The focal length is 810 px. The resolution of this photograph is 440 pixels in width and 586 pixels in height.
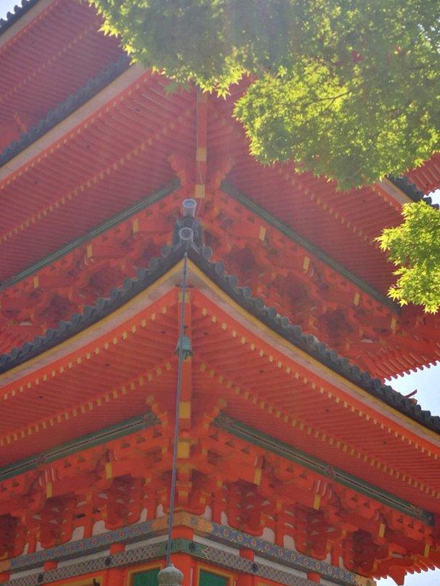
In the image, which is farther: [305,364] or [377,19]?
[305,364]

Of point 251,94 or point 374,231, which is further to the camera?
point 374,231

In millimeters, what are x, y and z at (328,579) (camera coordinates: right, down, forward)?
(1869, 4933, 13542)

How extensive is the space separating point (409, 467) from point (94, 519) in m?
5.22

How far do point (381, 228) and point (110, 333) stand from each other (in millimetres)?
7189

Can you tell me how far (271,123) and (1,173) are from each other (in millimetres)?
6825

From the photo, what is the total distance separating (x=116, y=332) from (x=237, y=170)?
5.15 meters

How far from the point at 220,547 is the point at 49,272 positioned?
255 inches

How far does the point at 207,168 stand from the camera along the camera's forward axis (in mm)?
13881

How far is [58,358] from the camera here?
10625mm

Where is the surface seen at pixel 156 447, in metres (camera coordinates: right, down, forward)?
(-0.93, 2.27, 11.75)

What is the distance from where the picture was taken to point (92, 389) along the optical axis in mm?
11525

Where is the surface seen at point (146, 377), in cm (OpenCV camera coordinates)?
(-101, 117, 1107)

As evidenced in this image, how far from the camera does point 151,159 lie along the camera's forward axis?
14060 millimetres

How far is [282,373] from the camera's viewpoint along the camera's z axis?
426 inches

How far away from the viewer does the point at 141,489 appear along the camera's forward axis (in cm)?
1221

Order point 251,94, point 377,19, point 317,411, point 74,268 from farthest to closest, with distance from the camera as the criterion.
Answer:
point 74,268 > point 317,411 > point 251,94 > point 377,19

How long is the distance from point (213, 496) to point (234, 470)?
493 mm

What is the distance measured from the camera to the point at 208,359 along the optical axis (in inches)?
427

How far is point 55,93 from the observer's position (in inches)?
705

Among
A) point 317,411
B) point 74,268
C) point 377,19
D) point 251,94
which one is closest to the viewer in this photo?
point 377,19

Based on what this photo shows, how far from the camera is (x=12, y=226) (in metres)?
15.4

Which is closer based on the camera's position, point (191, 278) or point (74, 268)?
point (191, 278)
